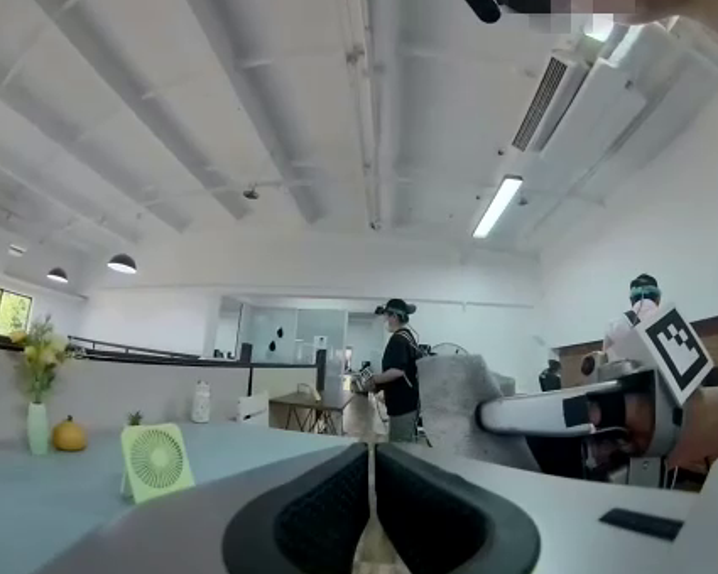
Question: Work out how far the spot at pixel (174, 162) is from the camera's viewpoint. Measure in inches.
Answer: 127.8 inches

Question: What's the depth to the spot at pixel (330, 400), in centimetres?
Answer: 215.3 centimetres

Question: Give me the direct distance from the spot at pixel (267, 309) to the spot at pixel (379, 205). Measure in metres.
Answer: 3.480 metres

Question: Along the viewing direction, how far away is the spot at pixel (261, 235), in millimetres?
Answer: 4853 millimetres

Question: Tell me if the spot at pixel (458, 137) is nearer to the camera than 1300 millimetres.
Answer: no

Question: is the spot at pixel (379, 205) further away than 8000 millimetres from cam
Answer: no

